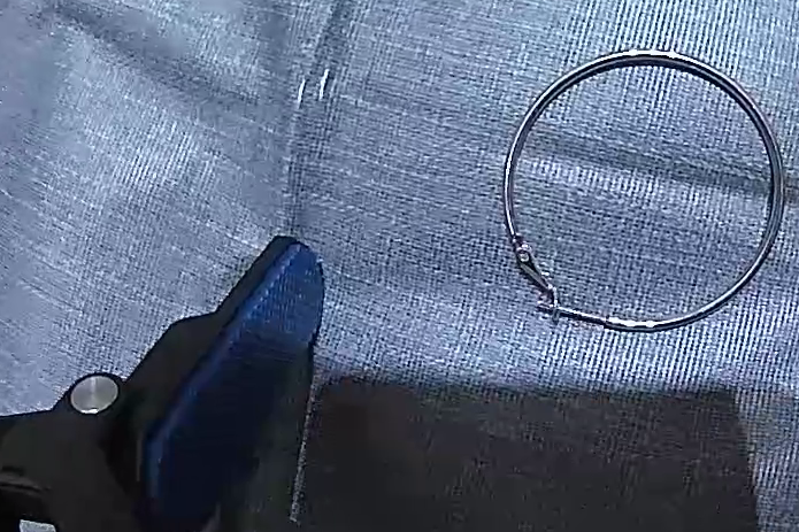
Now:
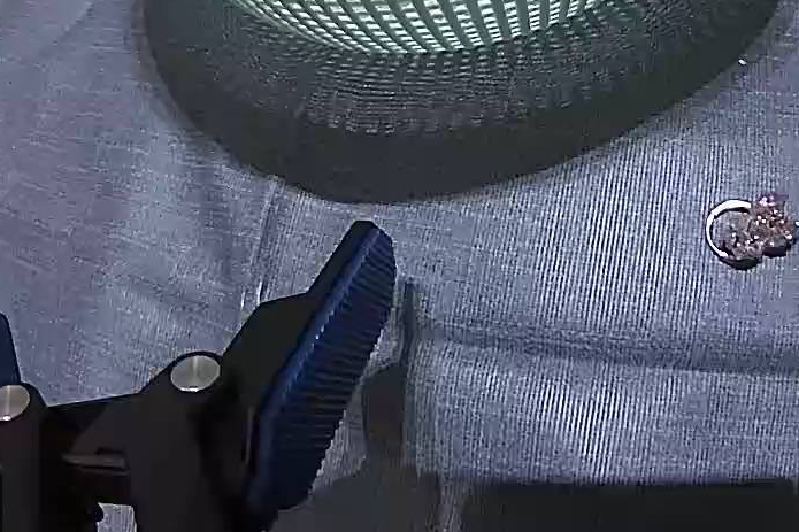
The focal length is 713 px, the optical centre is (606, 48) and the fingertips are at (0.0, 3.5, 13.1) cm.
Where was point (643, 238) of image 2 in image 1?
out of view
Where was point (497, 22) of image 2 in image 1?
out of view
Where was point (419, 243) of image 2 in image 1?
[548, 28]
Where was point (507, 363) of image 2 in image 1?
[651, 190]
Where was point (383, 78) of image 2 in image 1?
out of view
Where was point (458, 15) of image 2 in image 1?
out of view
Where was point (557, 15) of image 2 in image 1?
out of view
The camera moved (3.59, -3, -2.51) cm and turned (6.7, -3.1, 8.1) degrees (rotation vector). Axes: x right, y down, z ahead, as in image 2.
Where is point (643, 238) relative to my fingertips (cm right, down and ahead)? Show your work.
Match in image 1: out of view, so can't triangulate
Depth ≈ 14.0 cm
Right of the camera = (x − centre x) × depth / focal length = (643 − 606) × 14.0 / 713 = 0.7 cm
Down from the camera = (y − centre y) × depth / focal length = (238 − 48) × 14.0 / 713 = 3.7 cm
From the fingertips = (right, down, depth) − fingertips = (0.7, 3.7, 14.0) − (0.0, 3.5, 13.1) = (0.7, 0.2, 0.9) cm
Is that point where the fingertips would close? maybe
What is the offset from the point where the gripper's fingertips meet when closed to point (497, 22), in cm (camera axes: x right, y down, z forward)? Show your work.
Match in image 1: out of view, so can't triangulate
Depth ≈ 14.4 cm
Right of the camera = (x − centre x) × depth / focal length = (497 − 606) × 14.4 / 713 = -2.2 cm
Down from the camera = (y − centre y) × depth / focal length = (22 − 48) × 14.4 / 713 = -0.5 cm
From the fingertips = (right, down, depth) − fingertips = (-2.2, -0.5, 14.4) − (0.0, 3.5, 13.1) = (-2.2, -4.0, 1.3) cm
Is that point where the fingertips would close? no
